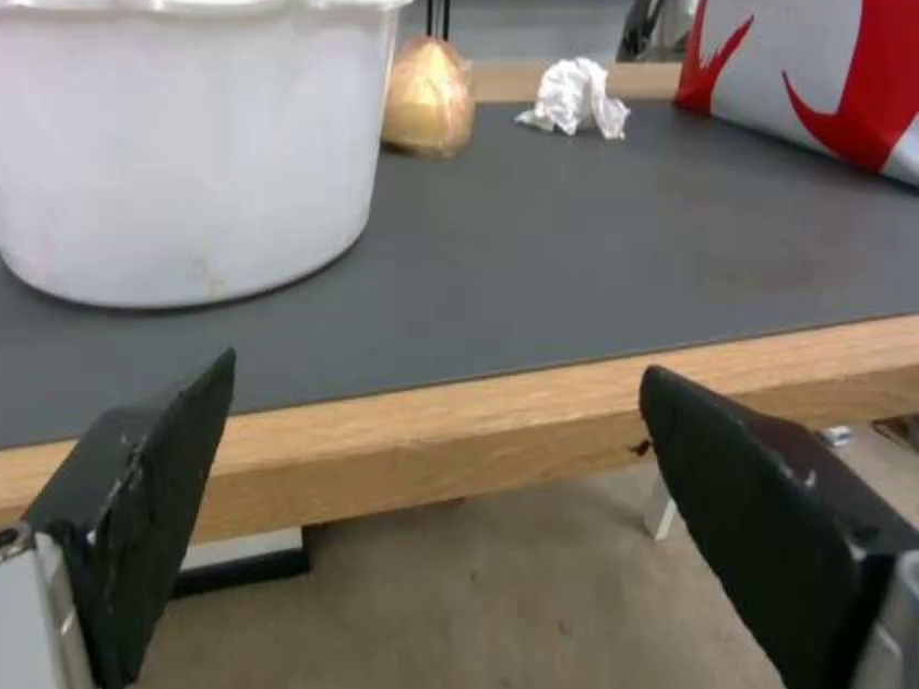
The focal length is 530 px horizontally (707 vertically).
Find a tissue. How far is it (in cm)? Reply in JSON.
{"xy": [575, 102], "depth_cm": 46.7}
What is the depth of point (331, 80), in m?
0.205
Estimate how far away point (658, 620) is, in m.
1.114
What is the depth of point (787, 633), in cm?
8.7
